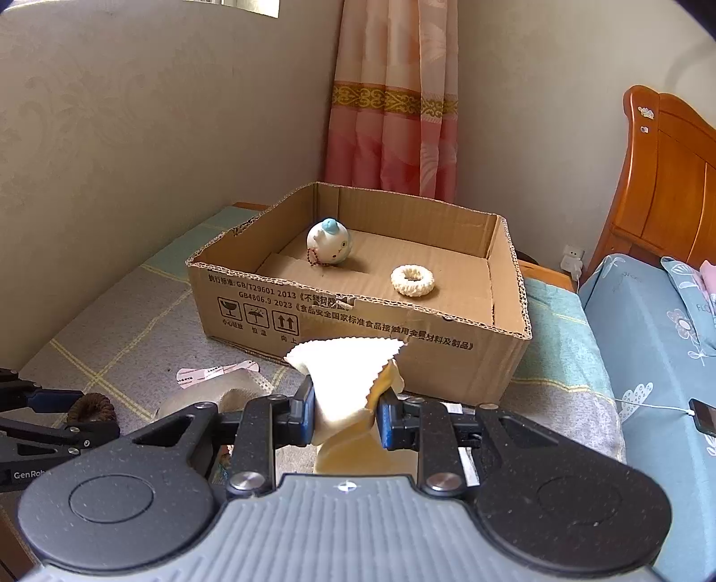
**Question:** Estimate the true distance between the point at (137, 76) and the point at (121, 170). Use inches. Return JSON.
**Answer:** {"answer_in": 4.8}

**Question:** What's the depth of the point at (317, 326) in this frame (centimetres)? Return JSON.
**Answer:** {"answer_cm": 22.9}

